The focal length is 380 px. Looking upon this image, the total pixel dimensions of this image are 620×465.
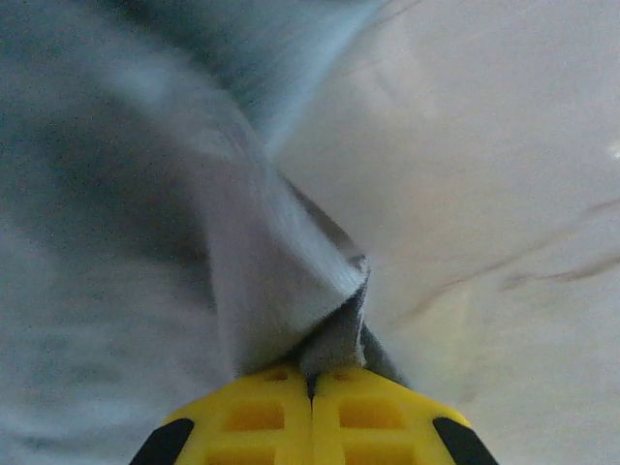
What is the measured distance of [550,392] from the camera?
0.248 feet

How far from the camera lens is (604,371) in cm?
7.0

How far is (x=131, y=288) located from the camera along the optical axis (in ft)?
0.31

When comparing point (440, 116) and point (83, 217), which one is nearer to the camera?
point (440, 116)

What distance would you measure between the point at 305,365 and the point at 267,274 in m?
0.02

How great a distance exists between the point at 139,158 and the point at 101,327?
0.05 m

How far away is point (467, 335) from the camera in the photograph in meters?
0.08

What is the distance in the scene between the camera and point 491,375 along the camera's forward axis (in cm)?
7.9

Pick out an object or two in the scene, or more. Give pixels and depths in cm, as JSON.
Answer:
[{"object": "t-shirt", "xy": [262, 272], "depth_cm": 7.7}]

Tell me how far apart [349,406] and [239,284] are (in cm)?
3.2

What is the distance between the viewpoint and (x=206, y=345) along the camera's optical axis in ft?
0.32

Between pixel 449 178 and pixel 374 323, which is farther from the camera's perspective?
pixel 374 323

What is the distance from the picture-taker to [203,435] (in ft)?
0.20

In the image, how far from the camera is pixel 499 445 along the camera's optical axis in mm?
87

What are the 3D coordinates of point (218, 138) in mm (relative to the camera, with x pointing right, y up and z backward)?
(-16, 17, -69)

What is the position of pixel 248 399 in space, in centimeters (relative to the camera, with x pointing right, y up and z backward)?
(-1.1, -3.1, -7.1)
